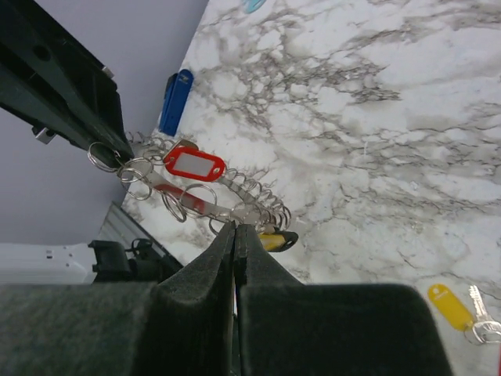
longest dimension the red-tagged key located at column 186, row 162
No need to be exact.
45 mm.
the red-tagged key located at column 186, row 162, width
No need to be exact.
20 mm.
Which is the more distant of the red-tagged key located at column 186, row 162 and the yellow tag located at column 456, row 313?
The yellow tag.
